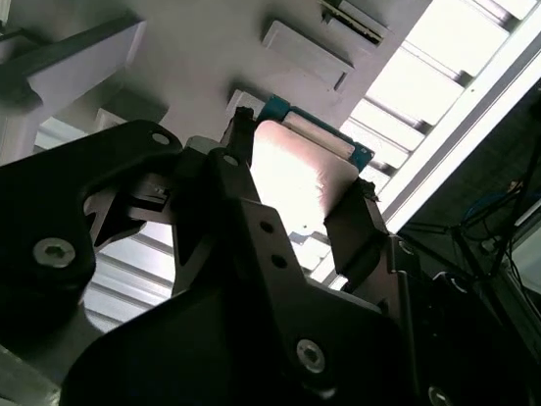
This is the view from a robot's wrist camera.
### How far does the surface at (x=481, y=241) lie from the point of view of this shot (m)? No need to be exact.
1.27 m

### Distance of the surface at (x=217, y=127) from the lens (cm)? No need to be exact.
27 cm

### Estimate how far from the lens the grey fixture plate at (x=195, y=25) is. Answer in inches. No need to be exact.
9 in

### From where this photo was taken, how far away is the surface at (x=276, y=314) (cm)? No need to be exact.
7 cm

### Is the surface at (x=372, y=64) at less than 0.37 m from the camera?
yes

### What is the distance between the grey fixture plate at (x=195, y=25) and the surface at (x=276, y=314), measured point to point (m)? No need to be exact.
0.22 m

